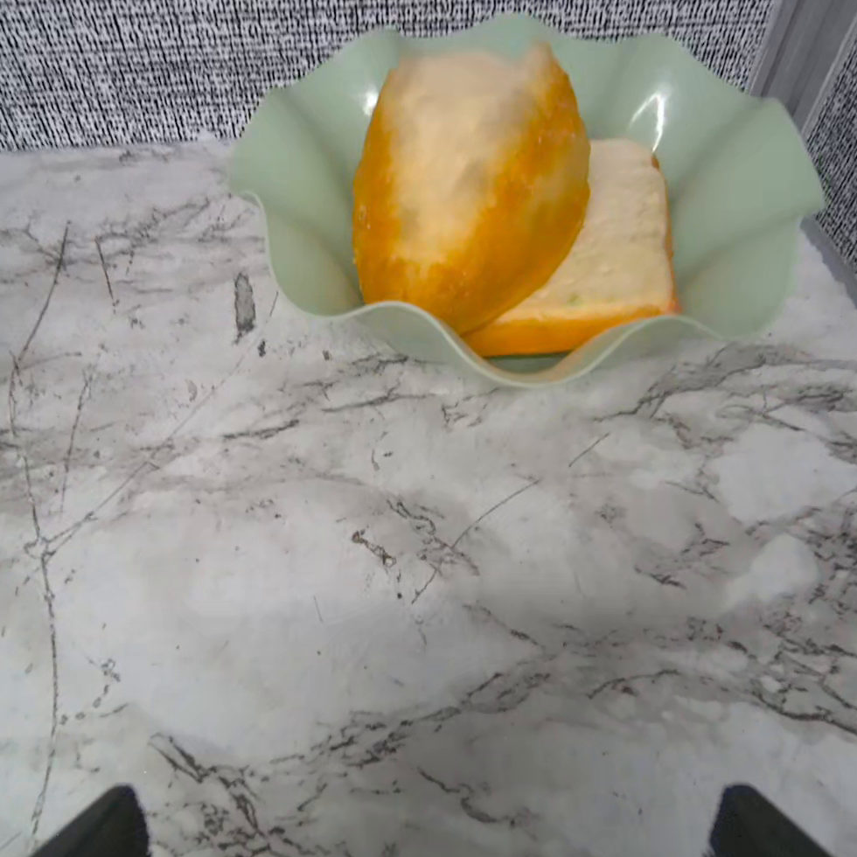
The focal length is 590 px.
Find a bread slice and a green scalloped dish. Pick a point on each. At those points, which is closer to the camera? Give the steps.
Bread slice: pixel (475, 149), depth: about 20.3 cm
Green scalloped dish: pixel (726, 142), depth: about 24.7 cm
Comparison: 20.3 < 24.7
Answer: bread slice
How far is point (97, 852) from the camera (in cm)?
8.3
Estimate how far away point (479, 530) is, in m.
0.213
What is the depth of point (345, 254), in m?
0.260
